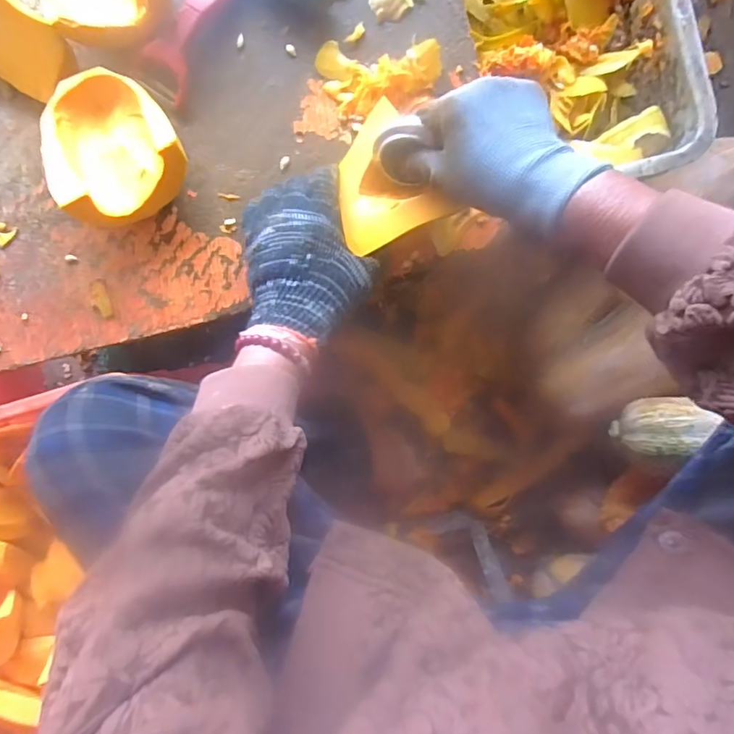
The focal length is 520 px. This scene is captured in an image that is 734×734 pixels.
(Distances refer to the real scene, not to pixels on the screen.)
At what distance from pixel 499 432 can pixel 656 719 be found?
21.89 inches

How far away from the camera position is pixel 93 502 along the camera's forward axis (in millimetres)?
333

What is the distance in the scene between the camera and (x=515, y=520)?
30.91 inches

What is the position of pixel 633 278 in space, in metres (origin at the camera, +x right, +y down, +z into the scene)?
(0.154, -0.053, 0.315)

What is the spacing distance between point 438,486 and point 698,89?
51.4 centimetres

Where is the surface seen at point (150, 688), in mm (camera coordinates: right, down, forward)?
(-92, 135, 221)

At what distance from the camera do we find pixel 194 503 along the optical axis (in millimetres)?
283

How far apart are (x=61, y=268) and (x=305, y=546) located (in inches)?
13.88

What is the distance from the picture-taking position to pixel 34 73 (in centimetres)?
44.7

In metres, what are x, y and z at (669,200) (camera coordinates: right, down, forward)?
(0.169, -0.095, 0.304)

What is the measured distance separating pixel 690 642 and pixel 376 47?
0.47m

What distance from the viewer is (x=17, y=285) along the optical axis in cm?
48.0

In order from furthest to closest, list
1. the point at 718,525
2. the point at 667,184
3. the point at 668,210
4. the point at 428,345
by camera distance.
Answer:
the point at 428,345, the point at 667,184, the point at 718,525, the point at 668,210

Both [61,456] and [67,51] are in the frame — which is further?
[67,51]

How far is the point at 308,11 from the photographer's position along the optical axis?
1.436 feet

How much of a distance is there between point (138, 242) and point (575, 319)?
20.30 inches

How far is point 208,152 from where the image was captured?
0.46 metres

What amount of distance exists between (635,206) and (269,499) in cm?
28.1

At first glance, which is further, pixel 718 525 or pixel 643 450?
pixel 643 450

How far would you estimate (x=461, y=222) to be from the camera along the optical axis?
460mm

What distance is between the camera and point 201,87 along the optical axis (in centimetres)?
45.5

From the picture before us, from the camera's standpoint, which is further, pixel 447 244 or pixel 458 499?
pixel 458 499

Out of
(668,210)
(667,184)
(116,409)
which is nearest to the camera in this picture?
(668,210)
